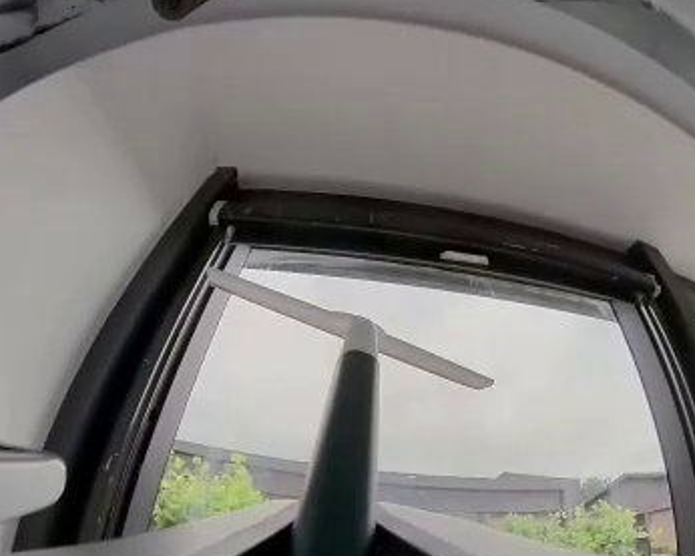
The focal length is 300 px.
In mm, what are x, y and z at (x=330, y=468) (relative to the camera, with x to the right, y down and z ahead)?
(-6, 61, 85)

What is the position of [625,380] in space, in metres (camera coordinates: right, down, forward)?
(0.528, 0.162, 0.429)

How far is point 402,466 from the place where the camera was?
1.095 feet

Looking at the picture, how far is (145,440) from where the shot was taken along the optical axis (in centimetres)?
26.1

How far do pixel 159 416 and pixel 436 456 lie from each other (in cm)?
35.5

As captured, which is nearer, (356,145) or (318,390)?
(318,390)

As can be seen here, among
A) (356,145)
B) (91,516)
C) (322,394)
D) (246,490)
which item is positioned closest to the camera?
(91,516)

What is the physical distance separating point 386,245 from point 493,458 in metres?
0.352

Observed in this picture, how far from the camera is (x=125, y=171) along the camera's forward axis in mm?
337

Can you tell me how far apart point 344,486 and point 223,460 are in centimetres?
33.2

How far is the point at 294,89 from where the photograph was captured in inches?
18.19

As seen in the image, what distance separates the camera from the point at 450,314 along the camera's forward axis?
0.513 m

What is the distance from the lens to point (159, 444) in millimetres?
283

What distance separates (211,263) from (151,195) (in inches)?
5.18

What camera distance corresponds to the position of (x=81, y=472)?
19.9 cm

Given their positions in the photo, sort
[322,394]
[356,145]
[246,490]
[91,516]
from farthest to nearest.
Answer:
[356,145] > [322,394] > [246,490] > [91,516]

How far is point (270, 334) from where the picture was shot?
46.5cm

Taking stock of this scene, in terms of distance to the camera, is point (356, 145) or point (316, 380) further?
point (356, 145)

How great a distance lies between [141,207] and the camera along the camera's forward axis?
375mm

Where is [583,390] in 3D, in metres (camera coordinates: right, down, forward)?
(0.409, 0.172, 0.417)

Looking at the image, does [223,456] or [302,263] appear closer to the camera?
[223,456]

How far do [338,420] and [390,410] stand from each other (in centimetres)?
32.3

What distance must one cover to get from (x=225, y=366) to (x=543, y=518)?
506mm
